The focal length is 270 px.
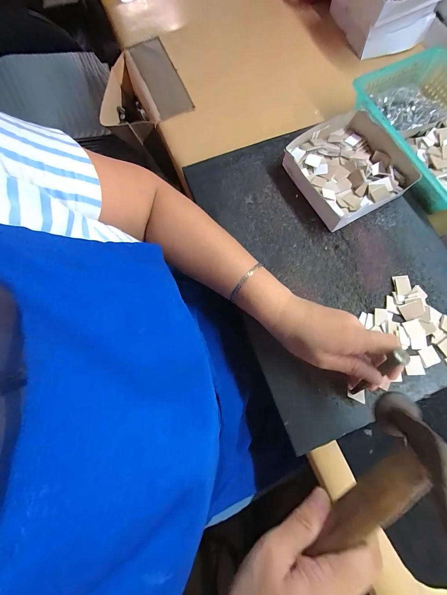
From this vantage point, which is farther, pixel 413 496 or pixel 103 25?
pixel 103 25

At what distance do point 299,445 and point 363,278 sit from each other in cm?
21.8

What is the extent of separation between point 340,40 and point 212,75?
0.243 metres

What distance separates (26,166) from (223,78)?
1.520 ft

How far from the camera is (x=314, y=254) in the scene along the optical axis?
347 mm

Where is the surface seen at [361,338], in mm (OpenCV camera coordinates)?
(135, 38, 254)

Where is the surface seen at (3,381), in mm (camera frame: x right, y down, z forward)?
(-103, 38, 137)

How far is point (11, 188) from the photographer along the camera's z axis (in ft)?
0.534

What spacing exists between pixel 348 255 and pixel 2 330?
1.173ft

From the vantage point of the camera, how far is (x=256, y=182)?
1.218ft

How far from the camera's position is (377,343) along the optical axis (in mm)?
249

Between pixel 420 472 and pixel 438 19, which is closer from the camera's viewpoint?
pixel 420 472

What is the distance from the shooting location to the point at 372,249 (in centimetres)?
34.5

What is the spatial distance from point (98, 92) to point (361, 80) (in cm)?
64.3

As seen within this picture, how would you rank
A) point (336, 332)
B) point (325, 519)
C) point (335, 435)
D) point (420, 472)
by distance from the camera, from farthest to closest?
point (335, 435)
point (336, 332)
point (325, 519)
point (420, 472)

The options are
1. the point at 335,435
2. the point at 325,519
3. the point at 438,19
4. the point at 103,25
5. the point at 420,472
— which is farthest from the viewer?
the point at 103,25

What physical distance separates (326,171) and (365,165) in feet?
0.166

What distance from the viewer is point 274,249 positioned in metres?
0.351

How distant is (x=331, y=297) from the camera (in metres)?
0.341

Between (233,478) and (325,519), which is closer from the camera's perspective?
(325,519)

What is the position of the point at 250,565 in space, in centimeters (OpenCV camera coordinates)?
(2.2, 19.2, 21.4)

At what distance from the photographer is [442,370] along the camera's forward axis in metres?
0.315

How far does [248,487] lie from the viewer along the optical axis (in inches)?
17.06
